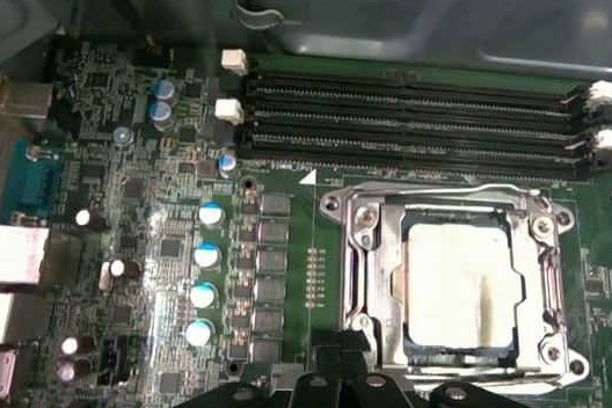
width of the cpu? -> 4.5 cm
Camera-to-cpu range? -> 16.7 cm
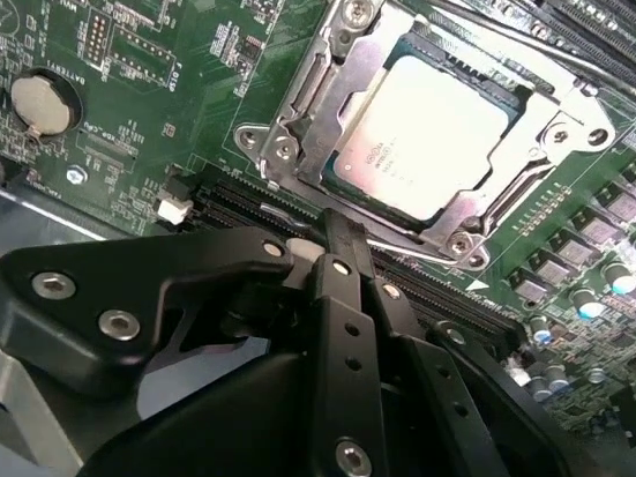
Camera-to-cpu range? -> 13.7 cm
